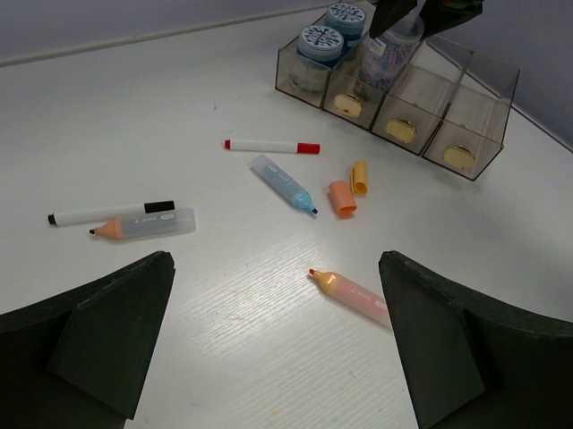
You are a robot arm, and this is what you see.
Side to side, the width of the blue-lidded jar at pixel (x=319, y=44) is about six centimetres.
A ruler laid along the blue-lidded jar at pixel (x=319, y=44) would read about ten centimetres.
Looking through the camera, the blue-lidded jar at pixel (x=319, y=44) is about forty-eight centimetres away.
